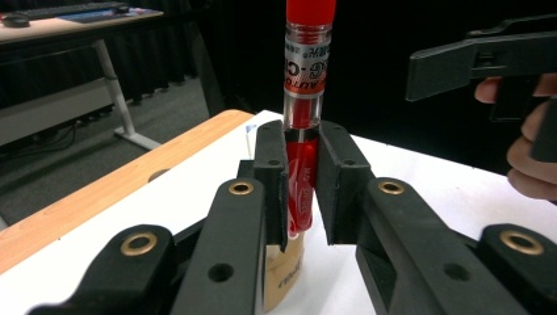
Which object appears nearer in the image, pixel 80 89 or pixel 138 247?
pixel 138 247

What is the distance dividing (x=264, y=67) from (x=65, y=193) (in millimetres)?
1150

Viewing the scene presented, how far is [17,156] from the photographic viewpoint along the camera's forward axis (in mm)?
1676

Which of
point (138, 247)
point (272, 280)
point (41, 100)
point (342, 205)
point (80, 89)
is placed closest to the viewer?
point (138, 247)

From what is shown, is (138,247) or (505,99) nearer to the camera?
(138,247)

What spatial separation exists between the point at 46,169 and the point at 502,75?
1986 millimetres

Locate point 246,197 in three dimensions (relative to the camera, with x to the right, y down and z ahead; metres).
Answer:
(-0.008, 0.010, 0.071)

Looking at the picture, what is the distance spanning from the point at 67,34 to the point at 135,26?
23.6cm

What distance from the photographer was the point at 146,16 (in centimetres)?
116.1

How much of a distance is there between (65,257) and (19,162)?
1.84 metres

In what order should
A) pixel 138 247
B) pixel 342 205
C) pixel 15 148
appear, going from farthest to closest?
pixel 15 148, pixel 342 205, pixel 138 247

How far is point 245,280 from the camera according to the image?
0.160 ft

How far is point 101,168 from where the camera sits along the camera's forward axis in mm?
1547

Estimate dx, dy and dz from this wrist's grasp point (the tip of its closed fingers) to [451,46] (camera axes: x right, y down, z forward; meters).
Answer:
(0.084, -0.053, 0.037)

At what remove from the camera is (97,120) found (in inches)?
80.67

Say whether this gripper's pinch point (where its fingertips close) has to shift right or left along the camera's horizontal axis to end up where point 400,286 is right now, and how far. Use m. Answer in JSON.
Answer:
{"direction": "right", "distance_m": 0.020}

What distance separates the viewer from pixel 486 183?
38.3 centimetres

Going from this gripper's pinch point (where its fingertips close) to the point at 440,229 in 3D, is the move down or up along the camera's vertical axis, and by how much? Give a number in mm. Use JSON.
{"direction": "down", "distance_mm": 19}

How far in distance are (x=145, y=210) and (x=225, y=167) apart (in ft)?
0.41

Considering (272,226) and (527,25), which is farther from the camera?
(527,25)

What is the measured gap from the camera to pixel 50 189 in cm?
141.8

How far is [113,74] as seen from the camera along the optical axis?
156.6 cm

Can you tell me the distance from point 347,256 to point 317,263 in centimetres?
3.3

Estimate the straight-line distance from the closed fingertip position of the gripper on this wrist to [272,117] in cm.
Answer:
45.5

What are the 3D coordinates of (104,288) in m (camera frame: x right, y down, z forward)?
(-0.030, 0.023, 0.049)

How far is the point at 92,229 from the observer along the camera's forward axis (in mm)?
335

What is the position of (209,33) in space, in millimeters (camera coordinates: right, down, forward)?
(-329, -598, 1360)
